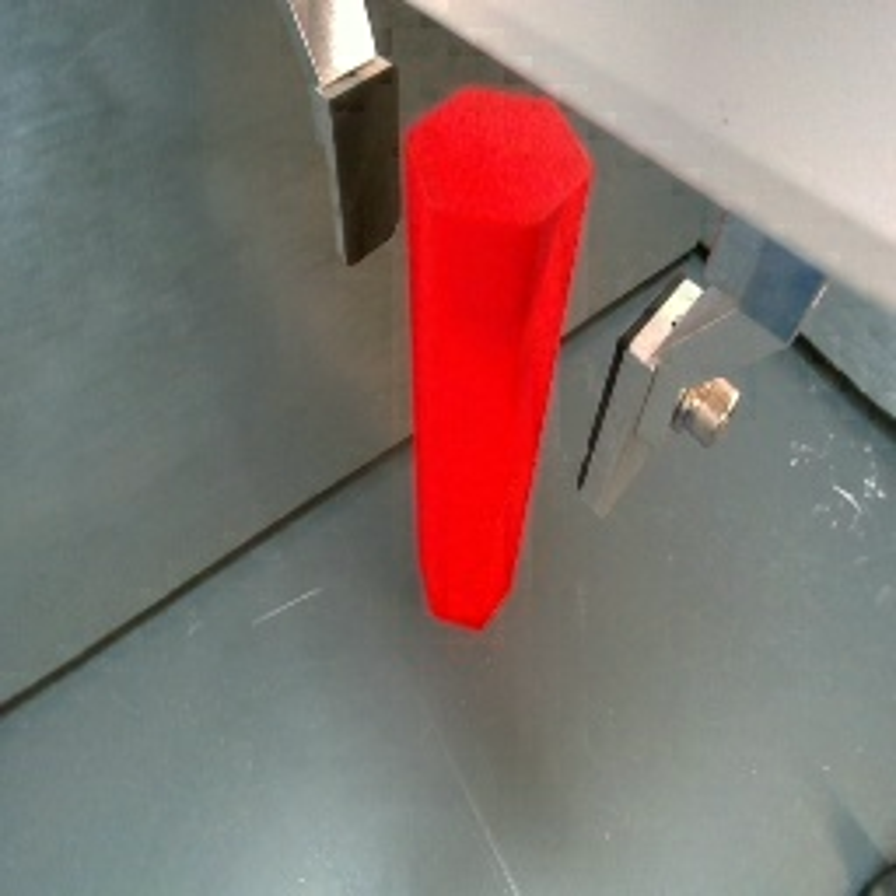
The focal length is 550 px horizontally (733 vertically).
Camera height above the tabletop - 21.6 centimeters
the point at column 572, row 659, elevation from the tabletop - 0.0 centimeters
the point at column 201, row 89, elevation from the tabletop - 10.7 centimeters
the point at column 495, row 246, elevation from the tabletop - 14.5 centimeters
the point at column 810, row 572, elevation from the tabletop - 0.0 centimeters
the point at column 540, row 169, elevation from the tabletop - 15.0 centimeters
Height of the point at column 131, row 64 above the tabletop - 11.6 centimeters
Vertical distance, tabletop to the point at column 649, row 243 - 1.8 centimeters
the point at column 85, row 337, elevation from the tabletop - 6.9 centimeters
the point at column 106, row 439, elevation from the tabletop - 4.7 centimeters
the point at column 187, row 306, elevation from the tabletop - 6.5 centimeters
